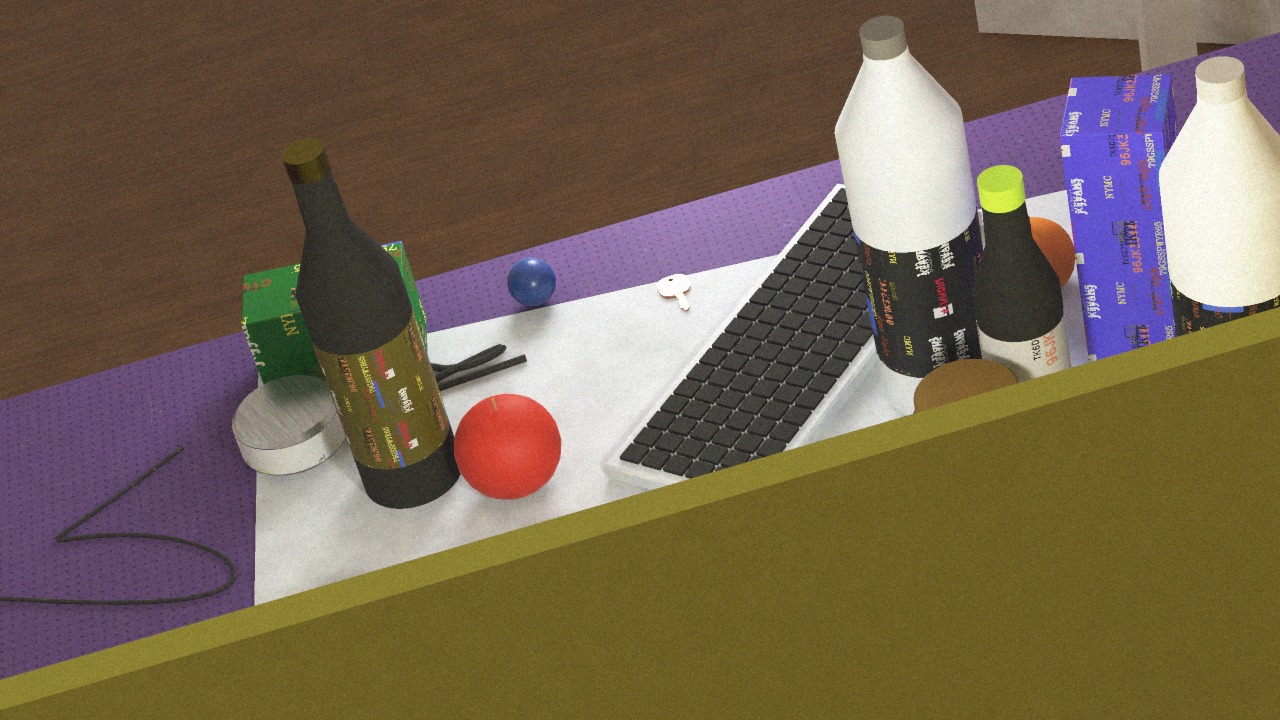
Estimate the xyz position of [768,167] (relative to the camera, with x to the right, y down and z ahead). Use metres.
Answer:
(0.171, -0.256, 3.637)

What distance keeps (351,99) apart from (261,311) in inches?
74.47

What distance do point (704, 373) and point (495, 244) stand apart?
1.60 meters

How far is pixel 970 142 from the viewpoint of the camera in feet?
7.36

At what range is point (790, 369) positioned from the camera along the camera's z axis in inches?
80.21

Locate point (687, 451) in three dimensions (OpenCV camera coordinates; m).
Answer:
(0.035, 0.067, 1.989)

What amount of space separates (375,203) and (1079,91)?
6.517ft

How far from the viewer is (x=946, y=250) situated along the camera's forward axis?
6.214 ft

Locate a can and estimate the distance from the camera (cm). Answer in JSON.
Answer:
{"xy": [288, 425], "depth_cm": 207.8}

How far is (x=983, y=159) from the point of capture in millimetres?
2223

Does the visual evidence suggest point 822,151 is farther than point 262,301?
Yes

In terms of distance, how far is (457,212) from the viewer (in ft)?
12.15

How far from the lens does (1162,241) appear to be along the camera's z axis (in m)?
1.89

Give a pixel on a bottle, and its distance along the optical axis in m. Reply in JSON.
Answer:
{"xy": [910, 212], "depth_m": 1.868}

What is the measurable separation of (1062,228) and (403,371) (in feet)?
1.66

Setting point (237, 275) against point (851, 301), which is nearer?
point (851, 301)

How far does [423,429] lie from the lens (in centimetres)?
199.5

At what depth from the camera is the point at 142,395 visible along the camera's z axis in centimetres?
220.7
